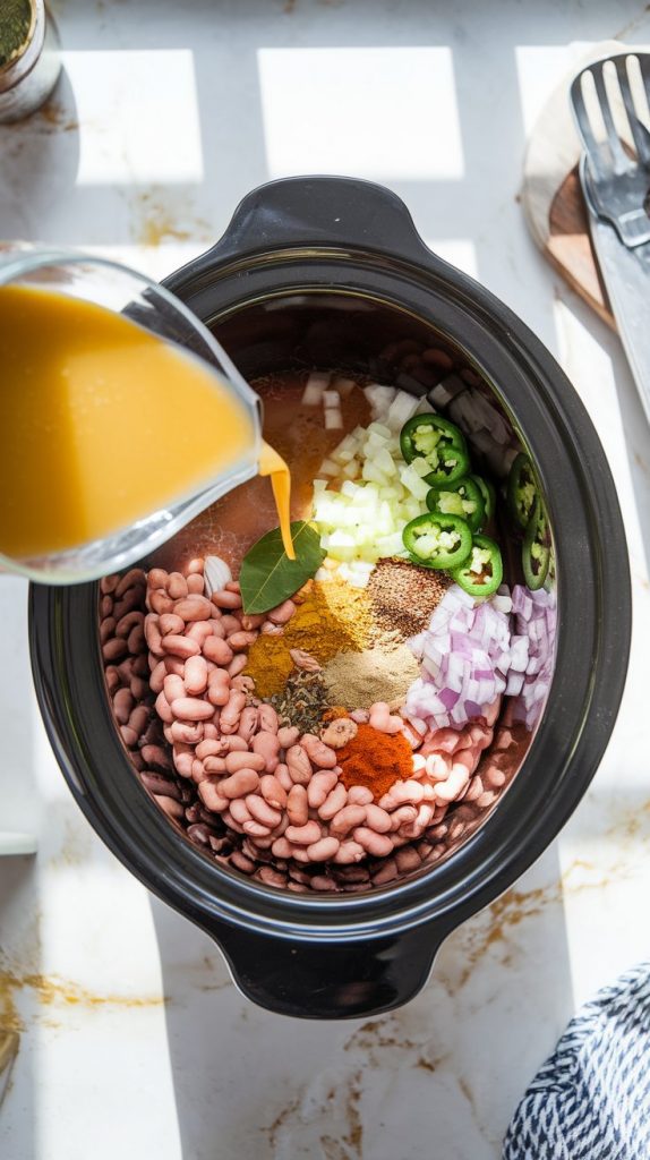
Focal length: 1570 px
For the black ceramic slow cooker insert, the width is 254 millimeters.
Comparing the soaked bean pile and the spice mound @ x=310, y=634, the one that measures more along its longest axis is the soaked bean pile.
Along the camera's viewing axis, the spice mound @ x=310, y=634 is 739 millimeters out.
